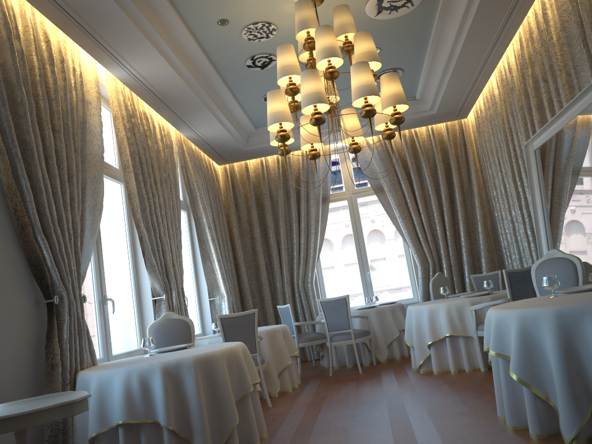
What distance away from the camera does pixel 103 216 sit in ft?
22.3

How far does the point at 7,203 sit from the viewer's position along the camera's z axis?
13.5 feet

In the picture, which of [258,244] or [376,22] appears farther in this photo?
[258,244]

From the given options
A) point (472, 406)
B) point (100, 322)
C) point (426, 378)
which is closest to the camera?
point (472, 406)

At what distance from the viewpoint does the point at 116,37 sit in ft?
17.3

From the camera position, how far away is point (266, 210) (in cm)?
1011

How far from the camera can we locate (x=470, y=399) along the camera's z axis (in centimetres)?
467

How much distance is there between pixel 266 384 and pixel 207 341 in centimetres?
92

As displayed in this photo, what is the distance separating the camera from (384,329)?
806 cm

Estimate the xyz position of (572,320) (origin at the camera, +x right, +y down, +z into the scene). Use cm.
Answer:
(173, 62, 320)

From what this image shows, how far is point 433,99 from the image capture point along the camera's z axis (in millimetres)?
8695

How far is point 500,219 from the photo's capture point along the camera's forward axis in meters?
9.03

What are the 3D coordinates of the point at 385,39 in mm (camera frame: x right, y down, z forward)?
(1180, -2410, 6773)

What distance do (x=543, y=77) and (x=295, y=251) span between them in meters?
5.28

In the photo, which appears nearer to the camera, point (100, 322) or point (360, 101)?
point (360, 101)

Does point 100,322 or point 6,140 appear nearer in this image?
point 6,140

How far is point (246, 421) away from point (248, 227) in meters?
6.34

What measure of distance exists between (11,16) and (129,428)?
358 centimetres

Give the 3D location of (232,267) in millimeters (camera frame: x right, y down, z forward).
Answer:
(-1220, 878, 9791)

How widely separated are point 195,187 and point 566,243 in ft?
18.3

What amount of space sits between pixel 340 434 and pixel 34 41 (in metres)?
4.39

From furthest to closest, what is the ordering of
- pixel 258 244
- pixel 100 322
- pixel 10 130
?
pixel 258 244, pixel 100 322, pixel 10 130

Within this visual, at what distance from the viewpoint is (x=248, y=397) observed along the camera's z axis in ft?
14.0
